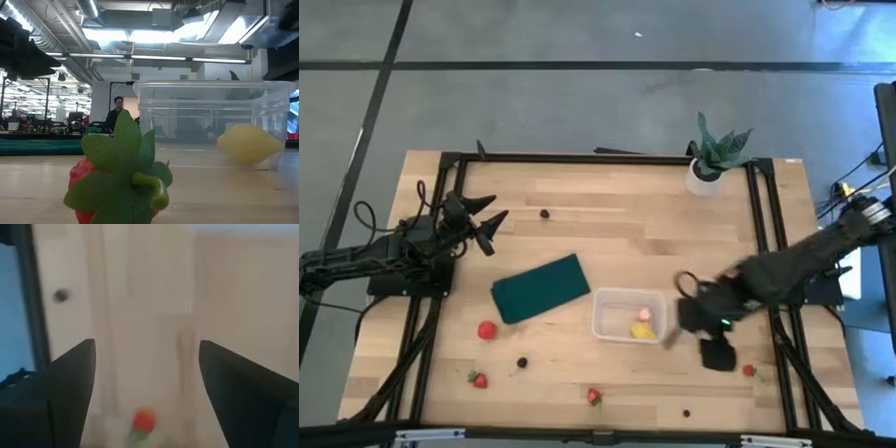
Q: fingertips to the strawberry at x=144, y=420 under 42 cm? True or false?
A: True
